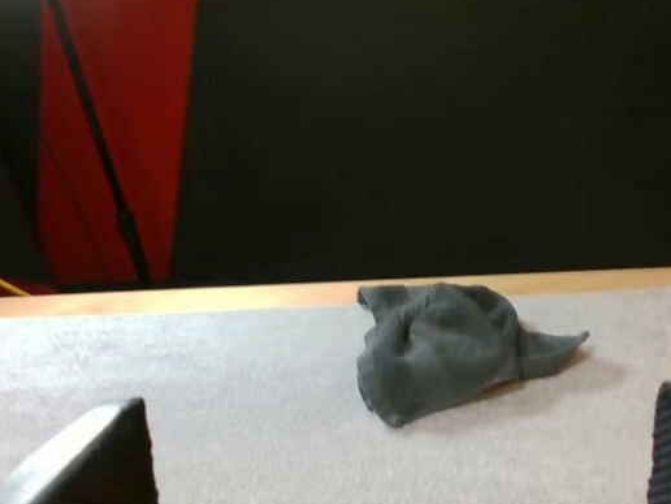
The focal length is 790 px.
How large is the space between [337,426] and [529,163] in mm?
727

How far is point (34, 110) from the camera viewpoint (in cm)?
155.6

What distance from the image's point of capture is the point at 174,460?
2.335ft

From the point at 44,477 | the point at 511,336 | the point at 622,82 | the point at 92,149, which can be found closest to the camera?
the point at 44,477

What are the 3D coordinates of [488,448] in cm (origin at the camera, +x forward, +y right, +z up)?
(65.2, 12.7, -16.3)

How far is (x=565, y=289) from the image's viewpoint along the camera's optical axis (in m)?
0.860

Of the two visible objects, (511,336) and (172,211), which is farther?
(172,211)

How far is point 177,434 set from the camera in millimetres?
744

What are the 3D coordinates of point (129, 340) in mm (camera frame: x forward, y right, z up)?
(917, -236, -102)

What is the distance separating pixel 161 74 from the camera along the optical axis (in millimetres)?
1440

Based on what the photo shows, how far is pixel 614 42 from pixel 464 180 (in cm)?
31.7

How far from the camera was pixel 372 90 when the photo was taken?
4.338ft

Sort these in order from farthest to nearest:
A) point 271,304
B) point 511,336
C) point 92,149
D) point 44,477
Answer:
1. point 92,149
2. point 271,304
3. point 511,336
4. point 44,477

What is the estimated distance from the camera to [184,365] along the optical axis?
849 millimetres

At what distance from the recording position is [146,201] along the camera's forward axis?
5.242 feet

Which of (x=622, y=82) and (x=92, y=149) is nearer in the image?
(x=622, y=82)

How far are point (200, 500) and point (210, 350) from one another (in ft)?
0.746

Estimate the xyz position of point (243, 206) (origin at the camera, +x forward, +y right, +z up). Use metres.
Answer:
(1.519, -0.175, 0.087)

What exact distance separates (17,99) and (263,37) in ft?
1.759

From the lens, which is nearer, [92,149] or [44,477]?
[44,477]

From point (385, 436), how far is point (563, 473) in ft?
0.505

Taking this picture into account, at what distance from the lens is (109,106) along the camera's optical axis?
4.948 ft

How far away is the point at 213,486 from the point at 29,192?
1175 millimetres
